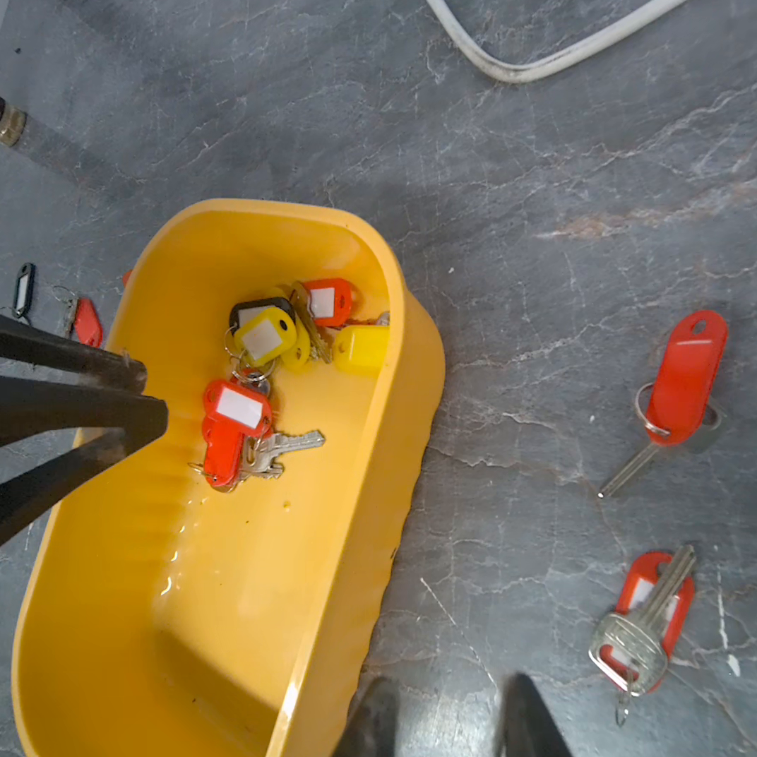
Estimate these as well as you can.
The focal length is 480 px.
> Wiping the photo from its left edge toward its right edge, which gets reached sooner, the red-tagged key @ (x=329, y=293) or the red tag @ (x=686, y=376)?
the red-tagged key
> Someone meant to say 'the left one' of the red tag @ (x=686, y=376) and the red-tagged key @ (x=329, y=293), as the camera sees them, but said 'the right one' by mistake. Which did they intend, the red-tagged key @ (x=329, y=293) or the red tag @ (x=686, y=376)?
the red-tagged key
